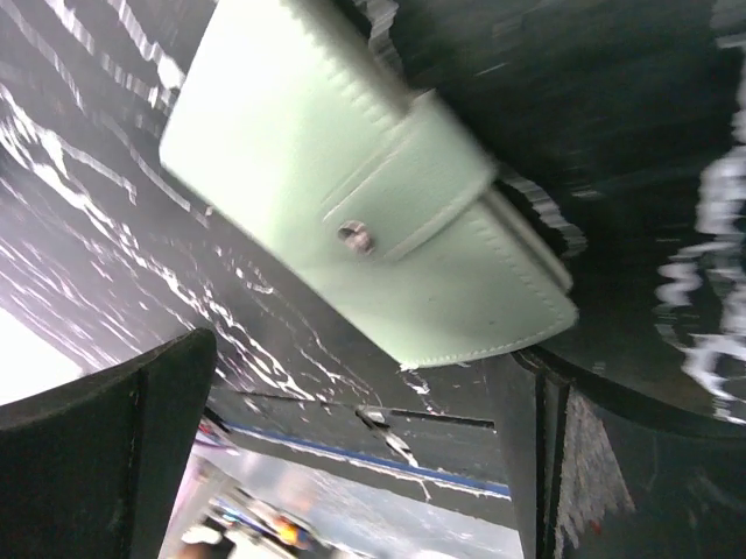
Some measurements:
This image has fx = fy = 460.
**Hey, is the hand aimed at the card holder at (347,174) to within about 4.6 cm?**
Nope.

